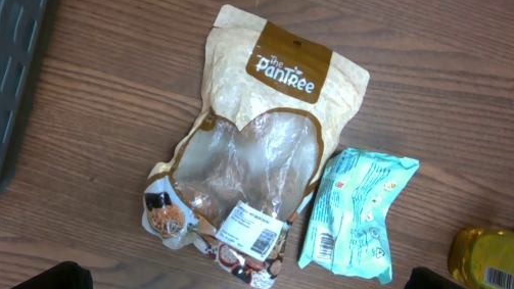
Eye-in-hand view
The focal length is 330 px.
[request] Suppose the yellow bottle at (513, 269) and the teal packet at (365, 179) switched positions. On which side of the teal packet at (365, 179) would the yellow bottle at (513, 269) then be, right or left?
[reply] left
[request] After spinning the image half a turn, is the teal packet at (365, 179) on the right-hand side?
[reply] no
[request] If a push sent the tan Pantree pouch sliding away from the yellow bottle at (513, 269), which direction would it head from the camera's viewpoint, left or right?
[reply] left
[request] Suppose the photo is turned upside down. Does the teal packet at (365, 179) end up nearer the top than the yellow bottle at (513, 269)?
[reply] no
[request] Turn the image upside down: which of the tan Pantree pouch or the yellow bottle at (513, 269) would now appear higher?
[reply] the yellow bottle
